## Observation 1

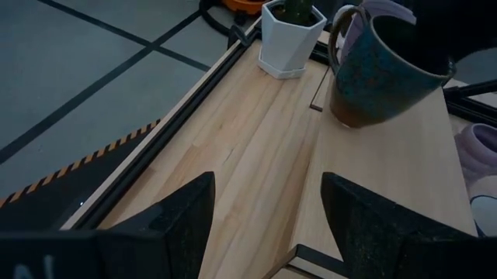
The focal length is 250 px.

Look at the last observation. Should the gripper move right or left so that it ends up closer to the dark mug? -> right
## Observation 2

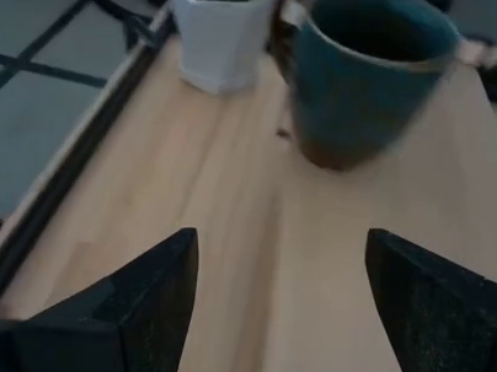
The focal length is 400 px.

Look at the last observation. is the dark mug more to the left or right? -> right
